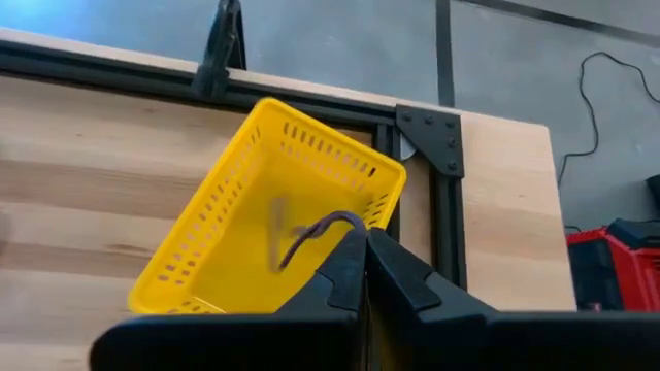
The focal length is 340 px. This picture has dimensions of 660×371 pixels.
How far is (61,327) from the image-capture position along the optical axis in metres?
0.21

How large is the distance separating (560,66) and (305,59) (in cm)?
131.0

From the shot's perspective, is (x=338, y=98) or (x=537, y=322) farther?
(x=338, y=98)

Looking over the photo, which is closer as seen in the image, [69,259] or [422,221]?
[69,259]

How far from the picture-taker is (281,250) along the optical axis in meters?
0.25

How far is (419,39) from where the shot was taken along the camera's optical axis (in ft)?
5.05

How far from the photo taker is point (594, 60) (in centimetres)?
176.3

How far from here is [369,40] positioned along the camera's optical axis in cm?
147.6

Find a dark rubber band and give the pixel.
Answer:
(314,232)

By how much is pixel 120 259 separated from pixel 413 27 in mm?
1621

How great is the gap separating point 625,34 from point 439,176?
94.08 inches

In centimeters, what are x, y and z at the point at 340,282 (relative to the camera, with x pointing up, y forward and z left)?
(-2.0, 6.8, -0.1)

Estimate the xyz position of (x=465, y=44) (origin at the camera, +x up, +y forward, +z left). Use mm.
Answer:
(676, 1598, -615)

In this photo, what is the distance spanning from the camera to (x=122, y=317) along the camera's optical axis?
22.2 cm

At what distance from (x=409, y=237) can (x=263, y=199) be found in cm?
12.4

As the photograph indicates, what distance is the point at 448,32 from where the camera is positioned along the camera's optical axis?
1599mm

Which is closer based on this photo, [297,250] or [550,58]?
[297,250]

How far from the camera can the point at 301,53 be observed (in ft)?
4.52

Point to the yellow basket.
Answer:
(237,223)
